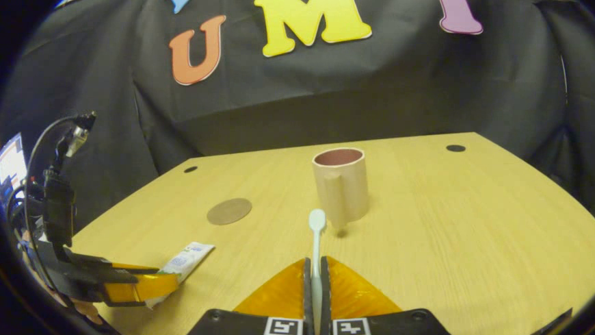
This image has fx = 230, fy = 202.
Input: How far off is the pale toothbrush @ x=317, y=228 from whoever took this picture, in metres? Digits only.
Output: 0.172
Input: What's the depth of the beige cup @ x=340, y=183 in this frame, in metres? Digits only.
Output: 0.270
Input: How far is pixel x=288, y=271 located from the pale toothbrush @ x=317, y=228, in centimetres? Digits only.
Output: 5.8
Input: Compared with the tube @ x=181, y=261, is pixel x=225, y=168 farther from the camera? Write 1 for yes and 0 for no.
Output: 1
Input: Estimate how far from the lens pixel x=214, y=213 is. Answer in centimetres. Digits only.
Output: 41.7
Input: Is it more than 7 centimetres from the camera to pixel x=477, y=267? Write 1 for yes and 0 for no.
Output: 1
